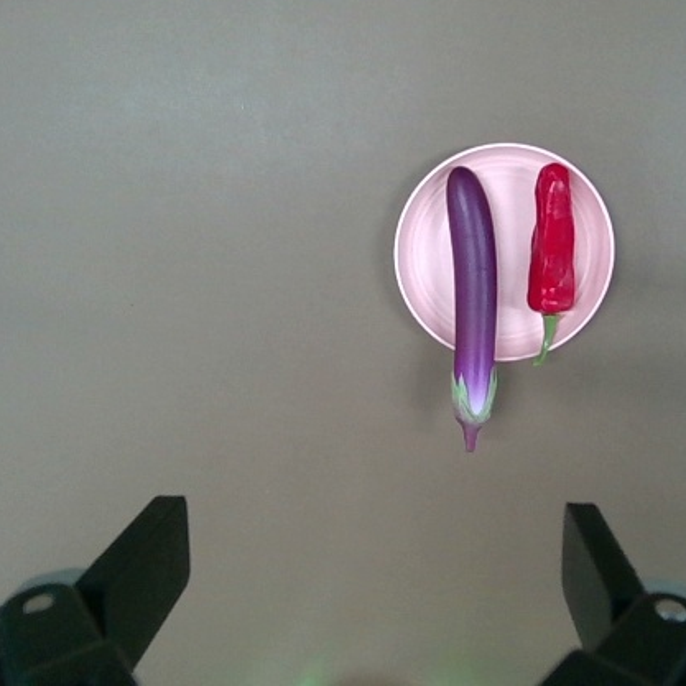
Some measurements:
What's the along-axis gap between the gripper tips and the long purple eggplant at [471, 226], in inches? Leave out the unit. 15.7
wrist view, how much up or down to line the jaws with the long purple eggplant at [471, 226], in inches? up 3.5
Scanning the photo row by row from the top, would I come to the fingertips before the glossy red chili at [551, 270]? no
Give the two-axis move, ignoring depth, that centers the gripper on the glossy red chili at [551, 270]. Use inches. right 5.0 / up 2.0
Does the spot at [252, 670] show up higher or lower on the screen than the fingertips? lower
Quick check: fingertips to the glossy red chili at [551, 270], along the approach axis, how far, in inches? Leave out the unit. 15.6
